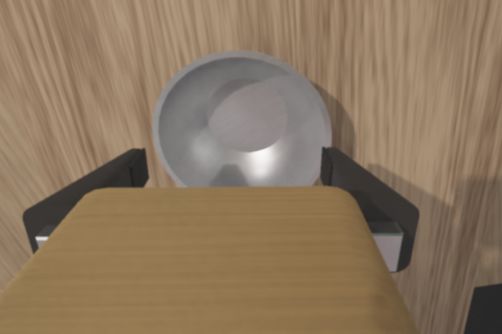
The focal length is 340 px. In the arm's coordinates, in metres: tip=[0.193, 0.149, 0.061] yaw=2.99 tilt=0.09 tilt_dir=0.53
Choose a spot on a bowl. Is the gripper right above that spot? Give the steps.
Bowl: at (241, 123)
Spot straight below the gripper: (247, 113)
Gap right in the image ≈ -0.004 m
Gap up in the image ≈ -0.007 m
Image right, in the arm's axes = (cos(yaw), sin(yaw)) = (cos(2.99), sin(2.99)) = (-0.989, 0.151)
Image up, in the arm's axes = (-sin(yaw), cos(yaw)) = (-0.151, -0.989)
Move = gap right · image right + gap up · image up = -0.004 · (-0.989, 0.151) + (-0.007) · (-0.151, -0.989) = (0.005, 0.006) m
Goal = tip + move = (0.193, 0.149) + (0.005, 0.006) = (0.198, 0.155) m
Length of the move = √(0.005² + 0.006²) = 0.008 m
Lined up (within 0.02 m)? 0.008 < 0.02, so yes
